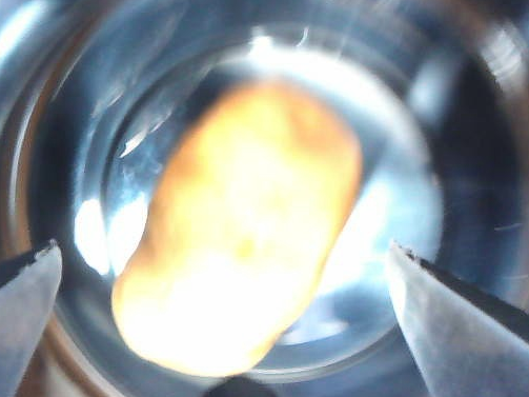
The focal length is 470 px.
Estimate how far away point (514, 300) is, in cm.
16.7
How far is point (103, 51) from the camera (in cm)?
16.7
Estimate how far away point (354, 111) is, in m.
0.188
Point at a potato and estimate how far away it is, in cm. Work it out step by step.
Position in the image: (251, 203)
Edge pixels: (178, 370), (300, 90)
Span in the image = sqrt((300 - 178)**2 + (370 - 90)**2) = 305 px
True span ~ 8.4 cm
Distance = focal length * true span / span in the image = 470 * 8.4 / 305 = 12.9 cm
